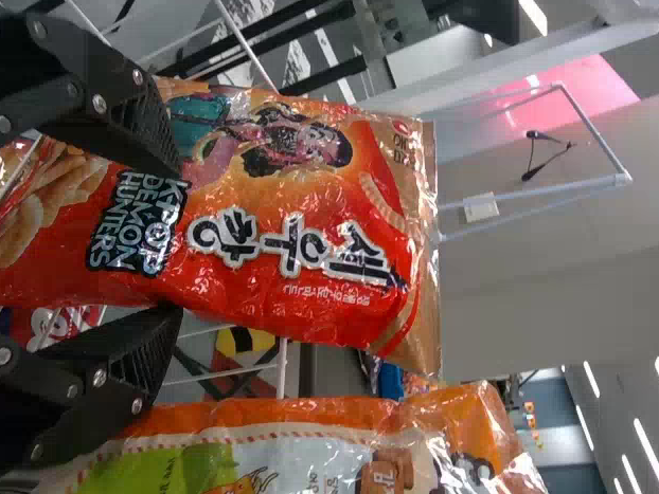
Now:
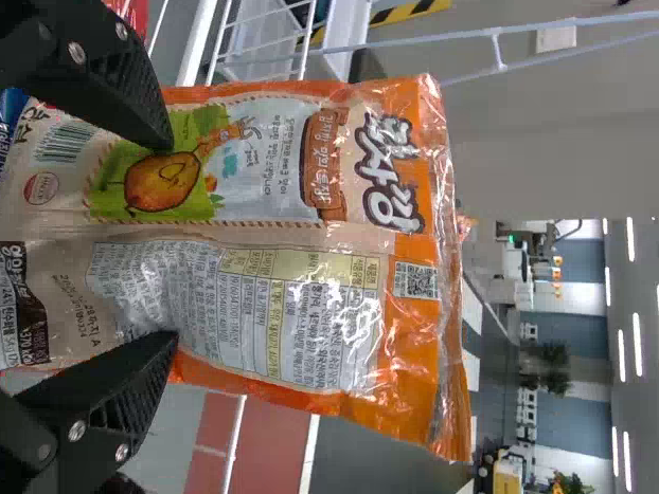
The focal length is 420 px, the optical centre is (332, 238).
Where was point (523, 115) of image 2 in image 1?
[471, 278]
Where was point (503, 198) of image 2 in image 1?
[469, 358]
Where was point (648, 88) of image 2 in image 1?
[572, 245]
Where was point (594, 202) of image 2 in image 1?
[556, 351]
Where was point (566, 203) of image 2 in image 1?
[530, 356]
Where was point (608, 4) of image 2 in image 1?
[516, 180]
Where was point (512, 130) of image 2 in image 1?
[463, 293]
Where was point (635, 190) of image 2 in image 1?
[590, 336]
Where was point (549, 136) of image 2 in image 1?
[499, 295]
